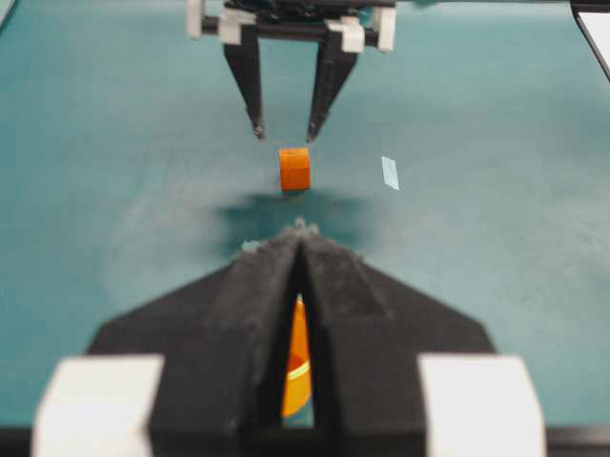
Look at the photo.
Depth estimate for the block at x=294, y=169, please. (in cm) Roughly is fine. 47
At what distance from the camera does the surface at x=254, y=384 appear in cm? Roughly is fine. 7
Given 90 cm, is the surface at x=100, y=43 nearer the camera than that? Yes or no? Yes
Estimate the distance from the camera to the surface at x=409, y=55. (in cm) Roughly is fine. 64
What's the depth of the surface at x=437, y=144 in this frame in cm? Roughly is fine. 54
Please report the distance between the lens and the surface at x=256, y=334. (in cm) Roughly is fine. 7
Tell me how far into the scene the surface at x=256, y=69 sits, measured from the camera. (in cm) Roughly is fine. 41
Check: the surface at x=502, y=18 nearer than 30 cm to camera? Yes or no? No
